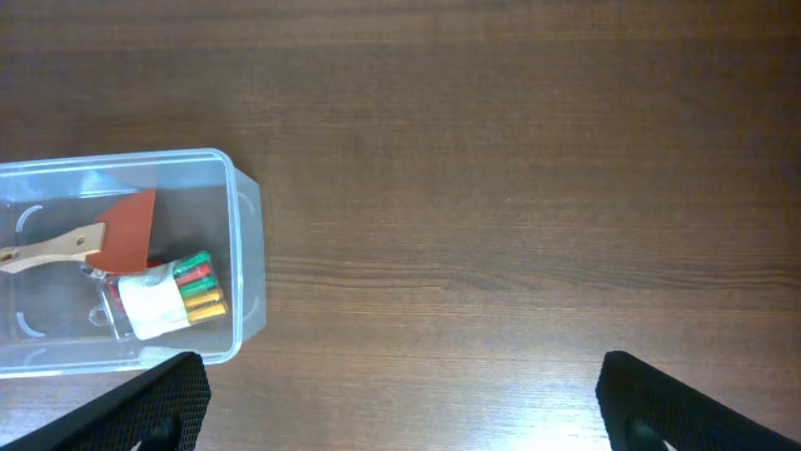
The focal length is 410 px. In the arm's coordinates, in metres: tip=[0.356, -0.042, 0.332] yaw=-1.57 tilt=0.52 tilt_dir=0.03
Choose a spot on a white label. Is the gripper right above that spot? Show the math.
White label: at (152, 298)
Spot straight below the gripper: (403, 286)
Gap right in the image ≈ -0.247 m
Gap up in the image ≈ -0.012 m
Image right, in the arm's axes = (cos(yaw), sin(yaw)) = (cos(-1.57), sin(-1.57)) = (0.001, -1.000)
Image up, in the arm's axes = (-sin(yaw), cos(yaw)) = (1.000, 0.001)
Move = gap right × image right + gap up × image up = -0.247 × (0.001, -1.000) + (-0.012) × (1.000, 0.001) = (-0.012, 0.247) m
New position = tip + move = (0.356, -0.042) + (-0.012, 0.247) = (0.344, 0.205) m
Distance to move = √((-0.012)² + 0.247²) = 0.247 m
Lined up (within 0.02 m)? 0.247 ≥ 0.02, so no
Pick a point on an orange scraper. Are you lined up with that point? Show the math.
Orange scraper: at (109, 243)
Spot straight below the gripper: (403, 286)
Gap right in the image ≈ -0.307 m
Gap up in the image ≈ 0.042 m
Image right, in the arm's axes = (cos(yaw), sin(yaw)) = (cos(-1.57), sin(-1.57)) = (0.001, -1.000)
Image up, in the arm's axes = (-sin(yaw), cos(yaw)) = (1.000, 0.001)
Move = gap right × image right + gap up × image up = -0.307 × (0.001, -1.000) + 0.042 × (1.000, 0.001) = (0.042, 0.307) m
New position = tip + move = (0.356, -0.042) + (0.042, 0.307) = (0.398, 0.265) m
Distance to move = √(0.042² + 0.307²) = 0.310 m
Lined up (within 0.02 m)? 0.310 ≥ 0.02, so no
